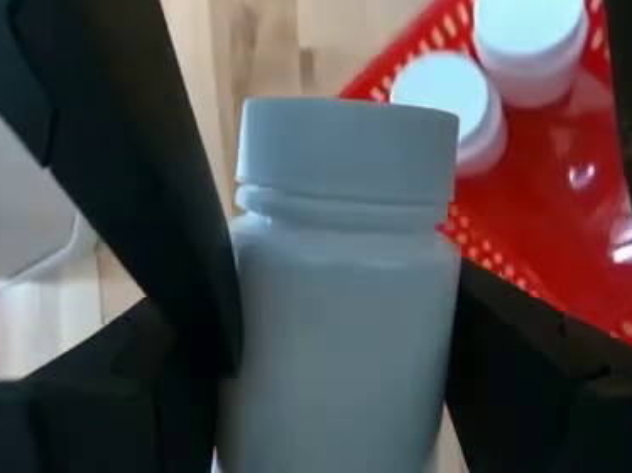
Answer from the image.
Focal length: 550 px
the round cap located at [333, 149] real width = 1.5 centimetres
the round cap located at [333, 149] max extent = 3.5 centimetres
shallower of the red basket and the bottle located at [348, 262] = The bottle
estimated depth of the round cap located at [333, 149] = 8.3 centimetres
